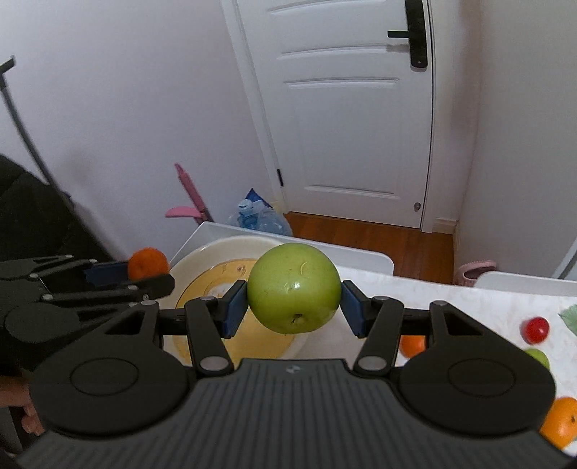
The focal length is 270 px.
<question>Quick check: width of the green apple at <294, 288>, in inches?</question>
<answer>roughly 1.8 inches</answer>
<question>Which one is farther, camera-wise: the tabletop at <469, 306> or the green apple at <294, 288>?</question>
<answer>The tabletop, it's more distant.</answer>
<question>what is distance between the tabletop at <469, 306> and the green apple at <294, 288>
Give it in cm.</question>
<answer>Around 24.6 centimeters, point to point.</answer>
